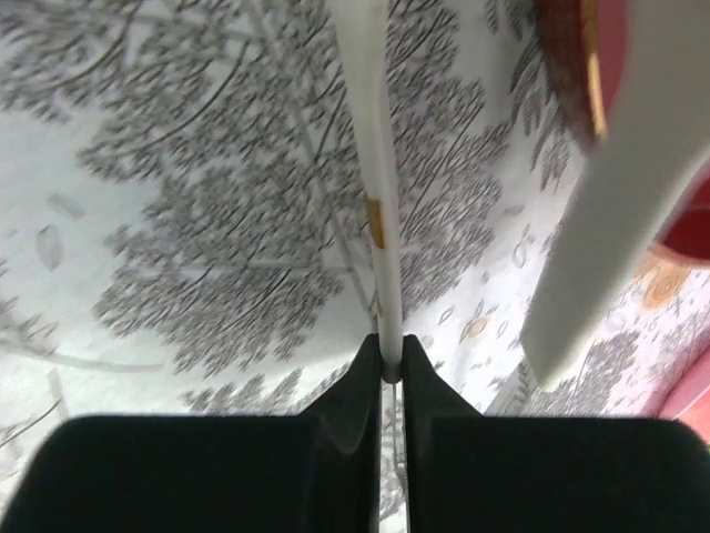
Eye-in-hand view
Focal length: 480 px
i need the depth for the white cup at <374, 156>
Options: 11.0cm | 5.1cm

11.0cm

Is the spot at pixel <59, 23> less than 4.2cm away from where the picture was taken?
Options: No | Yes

No

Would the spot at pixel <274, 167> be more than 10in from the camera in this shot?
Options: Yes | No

No

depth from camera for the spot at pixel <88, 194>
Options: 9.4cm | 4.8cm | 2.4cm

9.4cm

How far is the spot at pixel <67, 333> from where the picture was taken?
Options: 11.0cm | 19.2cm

11.0cm

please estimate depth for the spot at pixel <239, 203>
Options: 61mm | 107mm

107mm

